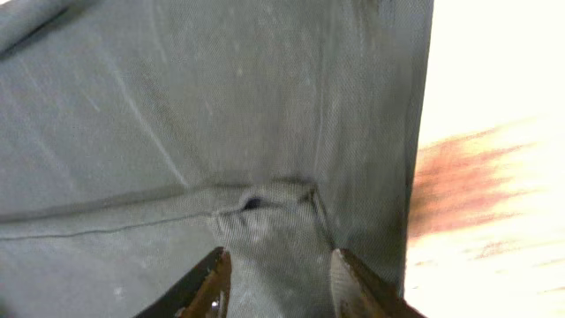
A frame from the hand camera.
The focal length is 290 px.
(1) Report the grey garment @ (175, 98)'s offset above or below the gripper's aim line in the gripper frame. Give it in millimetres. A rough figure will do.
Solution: 37 millimetres up
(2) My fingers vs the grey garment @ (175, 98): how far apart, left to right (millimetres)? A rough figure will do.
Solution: 56 millimetres to the left
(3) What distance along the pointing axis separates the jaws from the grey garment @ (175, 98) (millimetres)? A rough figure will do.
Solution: approximately 78 millimetres
